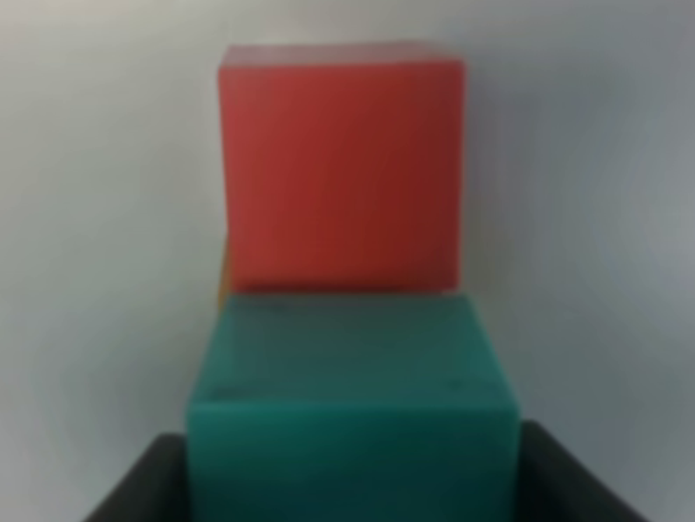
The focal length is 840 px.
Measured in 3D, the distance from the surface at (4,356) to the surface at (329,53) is 9cm.
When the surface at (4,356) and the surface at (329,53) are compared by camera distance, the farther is the surface at (4,356).
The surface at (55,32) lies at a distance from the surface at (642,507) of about 17cm.
